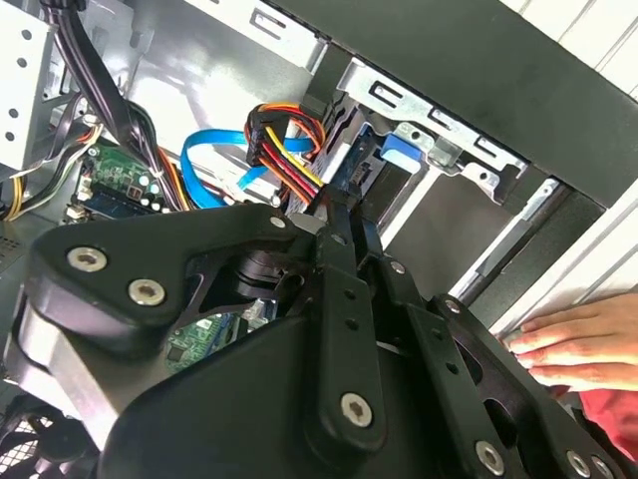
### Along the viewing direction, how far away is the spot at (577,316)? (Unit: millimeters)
~396 mm

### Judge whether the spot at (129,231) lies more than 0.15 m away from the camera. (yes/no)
No

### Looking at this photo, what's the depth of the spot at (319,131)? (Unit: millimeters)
~211 mm

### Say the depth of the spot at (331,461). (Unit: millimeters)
~59 mm

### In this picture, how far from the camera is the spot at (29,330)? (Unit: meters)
~0.069 m

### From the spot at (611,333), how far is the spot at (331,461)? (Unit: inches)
~16.4 in

